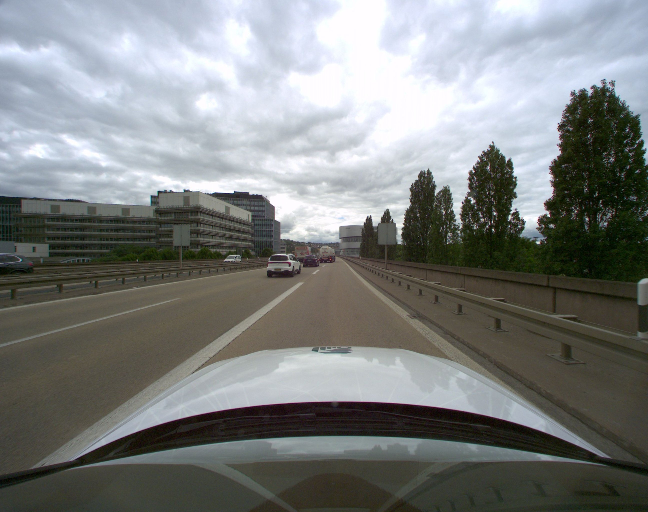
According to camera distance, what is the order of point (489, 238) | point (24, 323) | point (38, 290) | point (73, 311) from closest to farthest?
point (24, 323) < point (73, 311) < point (38, 290) < point (489, 238)

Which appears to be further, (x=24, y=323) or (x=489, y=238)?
(x=489, y=238)

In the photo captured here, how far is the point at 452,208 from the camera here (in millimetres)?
34619

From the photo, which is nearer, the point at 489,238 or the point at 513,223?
the point at 513,223

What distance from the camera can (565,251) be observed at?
1457 cm

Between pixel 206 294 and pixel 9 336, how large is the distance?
509 cm

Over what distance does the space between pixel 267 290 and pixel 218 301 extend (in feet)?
9.11

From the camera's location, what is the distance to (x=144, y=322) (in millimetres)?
5491

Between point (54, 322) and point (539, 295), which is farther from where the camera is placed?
point (54, 322)

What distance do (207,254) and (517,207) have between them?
64.6 m

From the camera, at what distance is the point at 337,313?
6.36m

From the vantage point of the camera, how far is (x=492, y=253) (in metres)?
24.7

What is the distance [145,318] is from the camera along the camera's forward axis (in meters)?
5.88

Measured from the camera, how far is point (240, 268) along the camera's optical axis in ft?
91.2

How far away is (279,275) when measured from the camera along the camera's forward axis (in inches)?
630

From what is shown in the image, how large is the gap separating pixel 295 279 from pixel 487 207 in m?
20.6

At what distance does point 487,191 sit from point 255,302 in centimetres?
2479

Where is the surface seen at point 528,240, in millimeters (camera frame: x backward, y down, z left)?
(-32487, -1872, -26748)

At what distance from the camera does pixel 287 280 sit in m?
14.9

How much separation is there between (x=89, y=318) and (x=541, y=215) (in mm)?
23849

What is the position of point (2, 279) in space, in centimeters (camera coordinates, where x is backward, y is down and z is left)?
(-846, 84, 1137)

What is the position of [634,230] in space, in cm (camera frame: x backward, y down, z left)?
(-1275, -123, -1606)

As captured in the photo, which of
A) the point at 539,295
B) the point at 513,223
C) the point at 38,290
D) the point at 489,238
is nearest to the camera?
the point at 539,295
